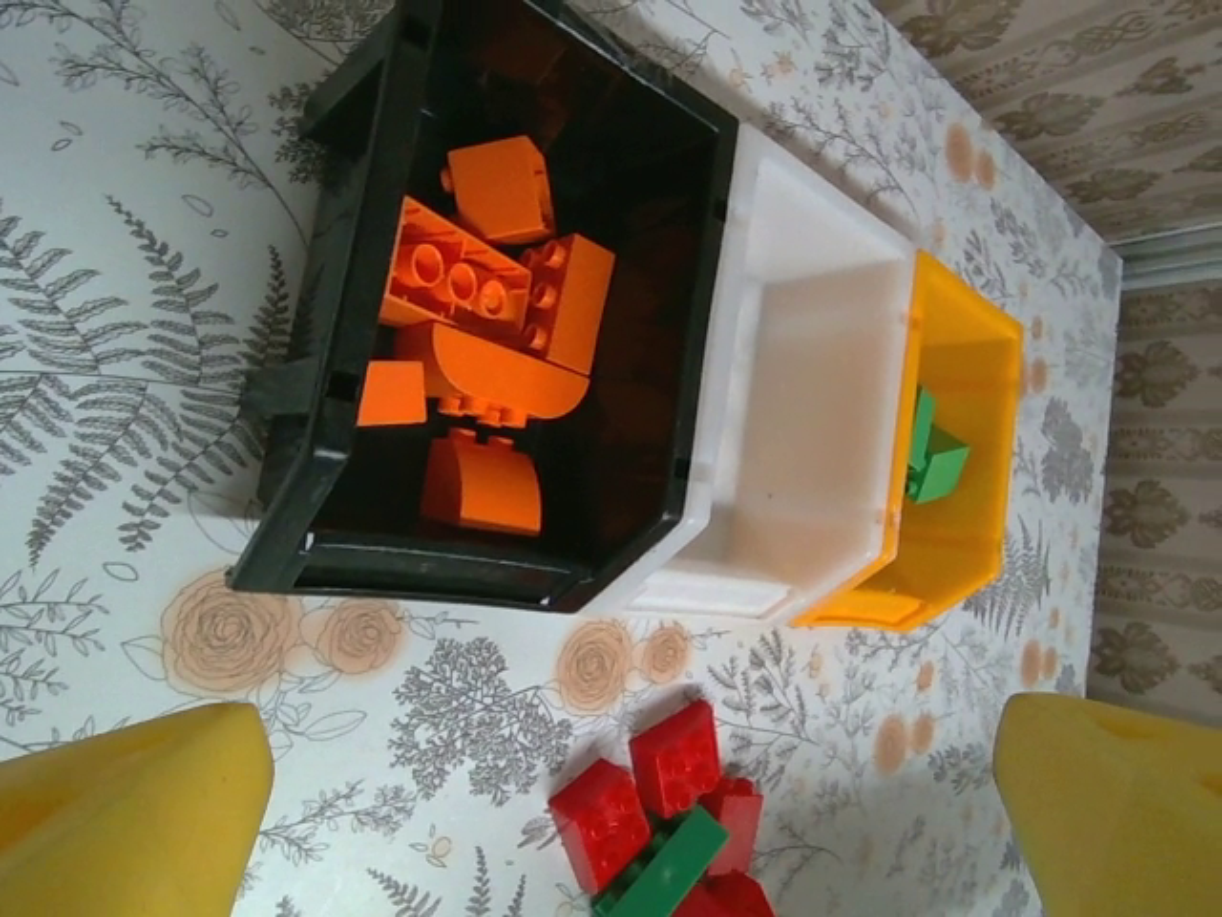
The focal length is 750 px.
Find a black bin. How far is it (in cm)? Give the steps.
Position in the image: (447, 75)
Edges: (304, 282), (703, 339)
Size in pixels = sqrt((703 - 304)**2 + (339 - 282)**2) = 403 px
True size ~ 12.7 cm
Distance from the camera = focal length * true size / size in pixels = 750 * 12.7 / 403 = 23.6 cm
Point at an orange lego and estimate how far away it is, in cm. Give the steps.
Position in the image: (478, 486)
Edges: (426, 471), (539, 490)
Size in pixels = sqrt((539 - 426)**2 + (490 - 471)**2) = 115 px
True size ~ 4.0 cm
Distance from the camera = focal length * true size / size in pixels = 750 * 4.0 / 115 = 26.1 cm
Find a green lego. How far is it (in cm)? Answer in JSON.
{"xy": [655, 883], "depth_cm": 31.0}
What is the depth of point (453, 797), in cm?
27.9
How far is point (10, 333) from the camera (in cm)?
19.4
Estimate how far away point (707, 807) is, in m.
0.36
